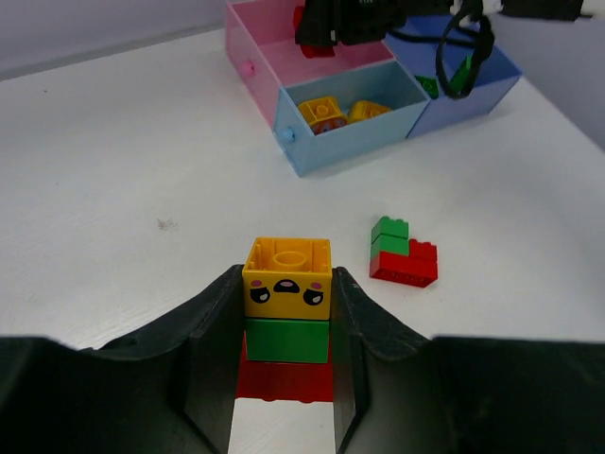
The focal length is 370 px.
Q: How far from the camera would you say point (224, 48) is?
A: 51.3 cm
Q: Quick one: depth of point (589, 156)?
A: 54.7 cm
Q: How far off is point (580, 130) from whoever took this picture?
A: 57.1 cm
